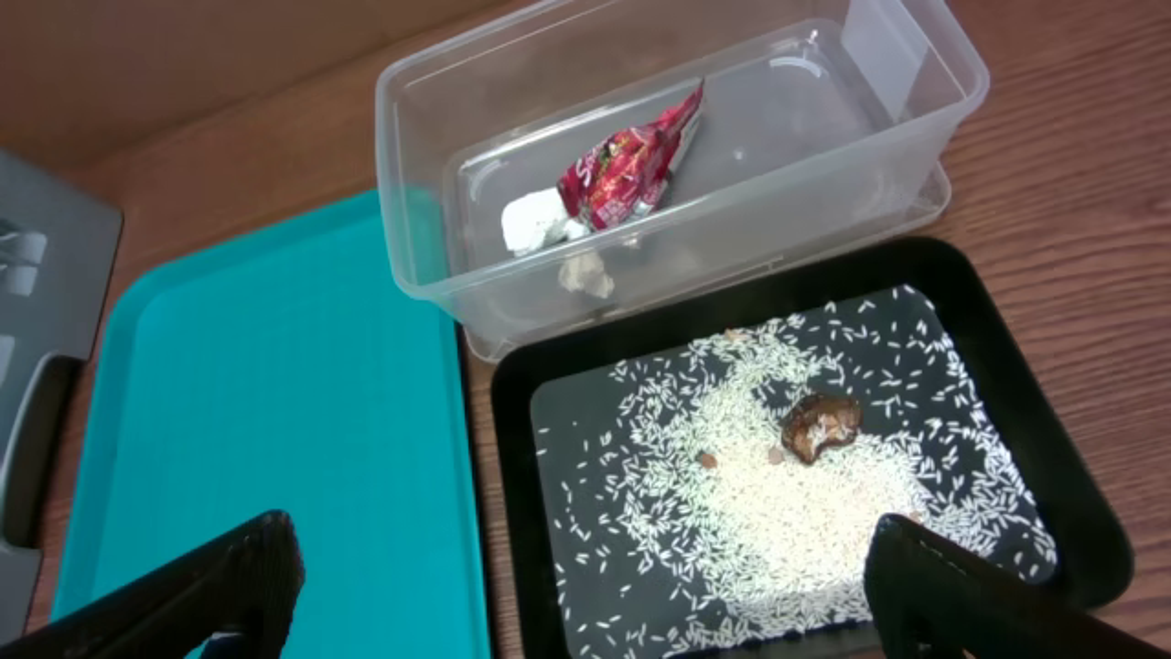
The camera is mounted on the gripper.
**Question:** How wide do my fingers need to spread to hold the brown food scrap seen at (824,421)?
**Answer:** 29 mm.

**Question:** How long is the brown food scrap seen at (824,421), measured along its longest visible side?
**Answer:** 45 mm.

